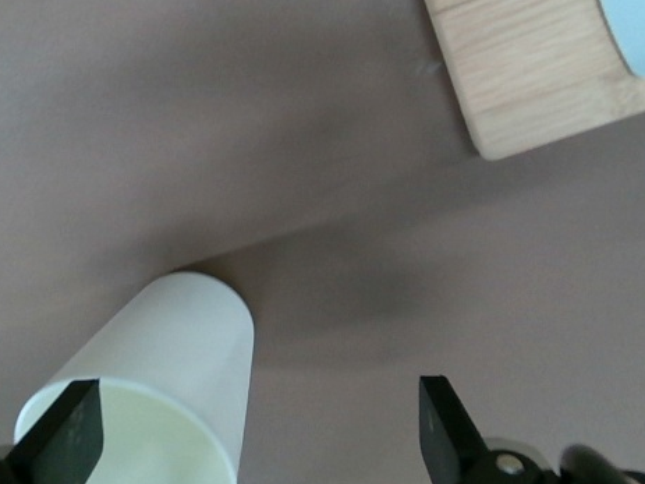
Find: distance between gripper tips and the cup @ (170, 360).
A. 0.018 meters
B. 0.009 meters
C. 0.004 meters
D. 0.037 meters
D. 0.037 meters

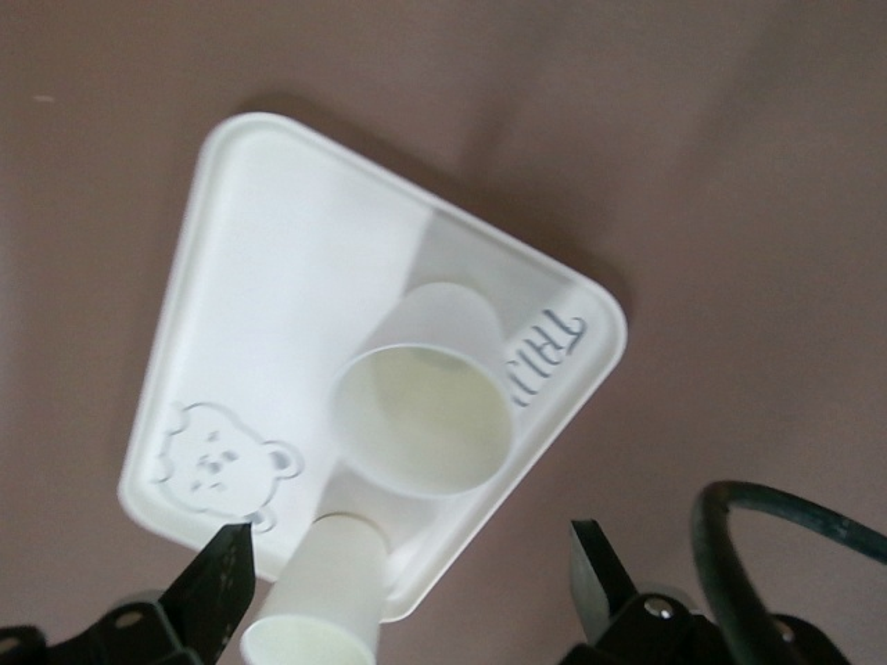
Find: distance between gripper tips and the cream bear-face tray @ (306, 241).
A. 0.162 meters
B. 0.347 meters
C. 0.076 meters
A. 0.162 meters

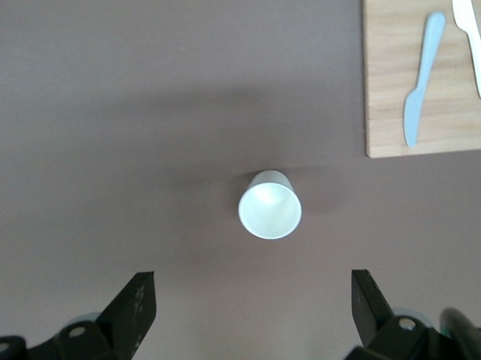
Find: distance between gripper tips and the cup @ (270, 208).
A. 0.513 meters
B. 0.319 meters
B. 0.319 meters

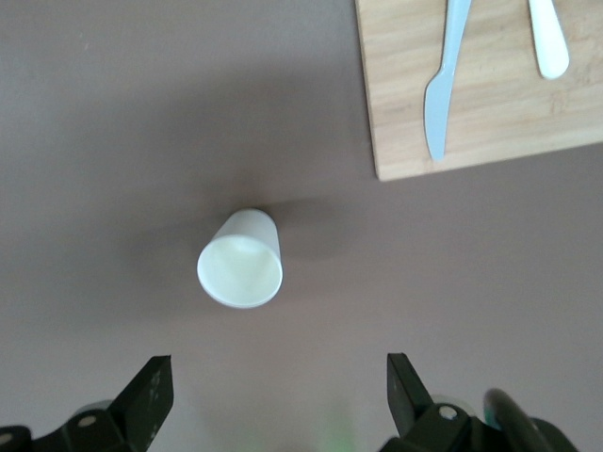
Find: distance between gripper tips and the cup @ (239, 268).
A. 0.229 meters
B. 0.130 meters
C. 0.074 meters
A. 0.229 meters

